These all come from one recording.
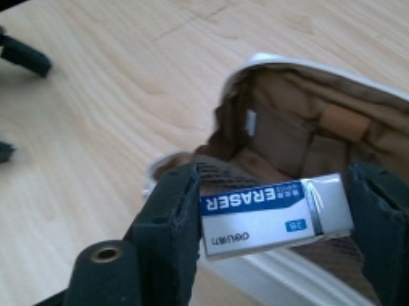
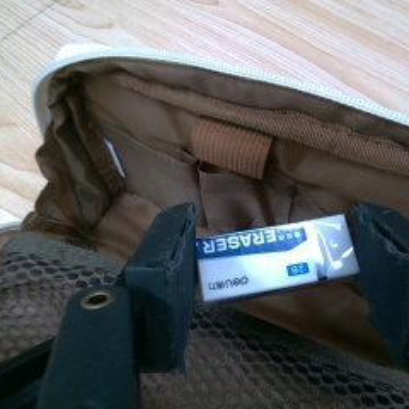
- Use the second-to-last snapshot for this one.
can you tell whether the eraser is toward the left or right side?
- Right
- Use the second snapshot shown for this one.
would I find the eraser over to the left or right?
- Right
